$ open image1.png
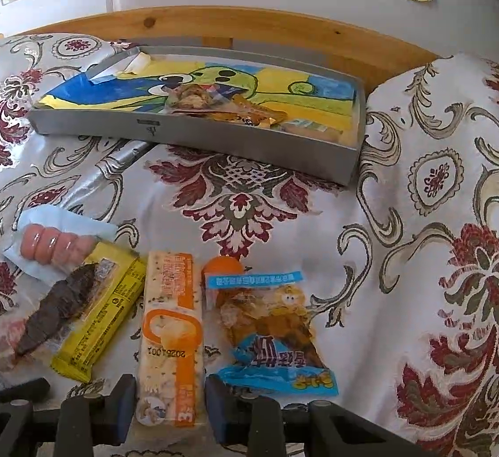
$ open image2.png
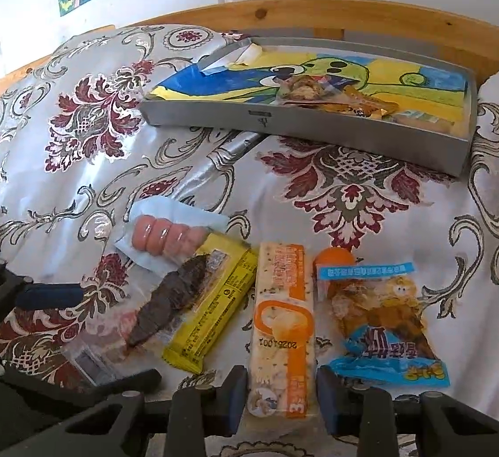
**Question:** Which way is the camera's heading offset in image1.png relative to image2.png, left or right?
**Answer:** right

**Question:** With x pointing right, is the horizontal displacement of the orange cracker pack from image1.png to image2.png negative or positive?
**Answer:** positive

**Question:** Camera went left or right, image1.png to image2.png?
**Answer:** left

